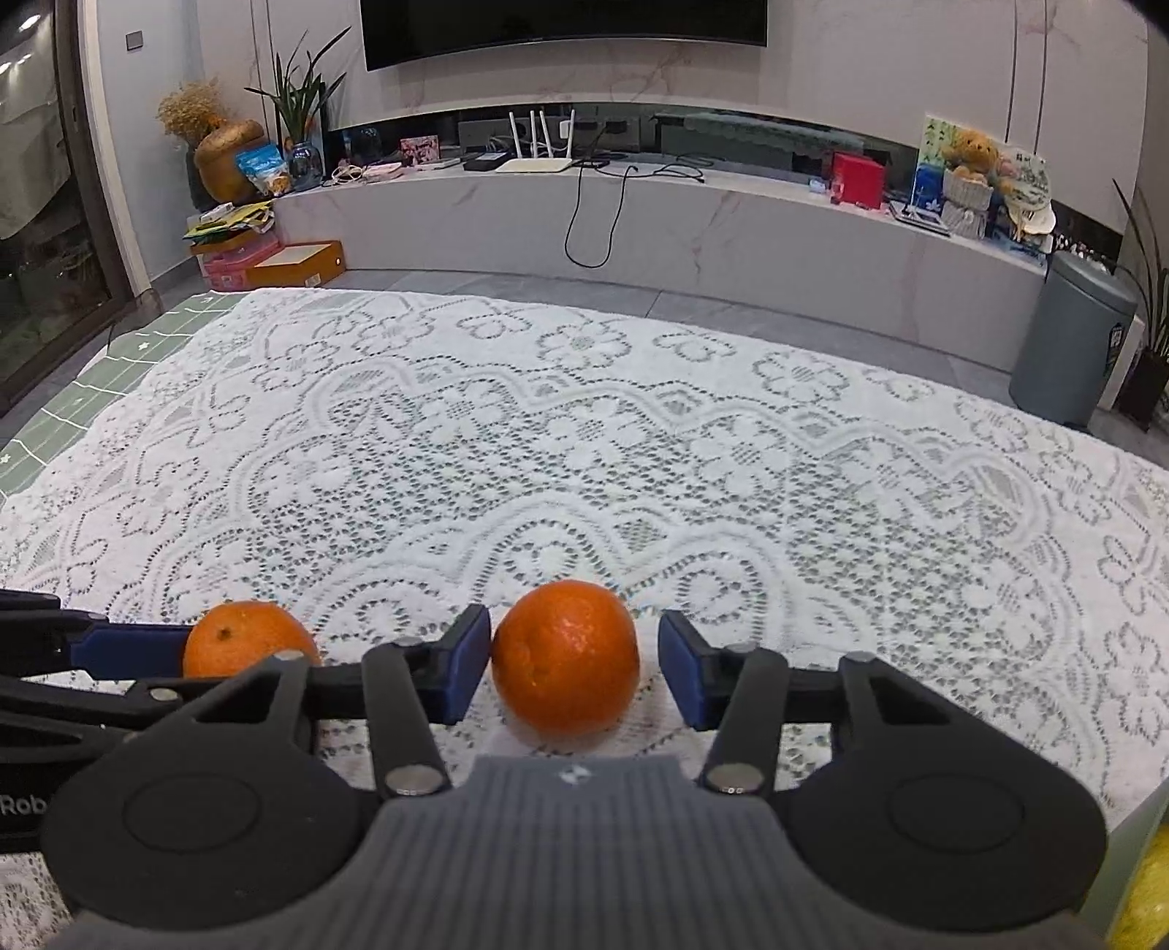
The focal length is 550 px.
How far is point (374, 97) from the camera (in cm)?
145.0
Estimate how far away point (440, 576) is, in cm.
21.3
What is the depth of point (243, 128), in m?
1.478
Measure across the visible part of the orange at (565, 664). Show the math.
Real size ≈ 4.0 cm
Edges: (555, 582), (574, 734)
Size in pixels = √((574 − 555)² + (734 − 582)²) = 153 px
